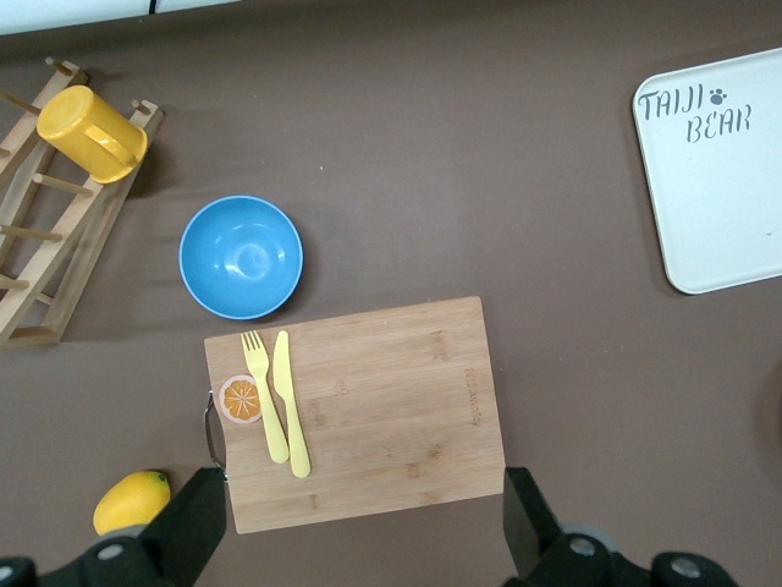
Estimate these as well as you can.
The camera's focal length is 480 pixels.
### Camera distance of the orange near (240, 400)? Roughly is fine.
55 centimeters

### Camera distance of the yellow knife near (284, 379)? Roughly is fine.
55 centimeters

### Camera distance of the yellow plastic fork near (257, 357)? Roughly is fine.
55 centimeters

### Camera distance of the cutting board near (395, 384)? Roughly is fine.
56 centimeters

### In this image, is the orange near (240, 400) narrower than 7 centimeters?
Yes

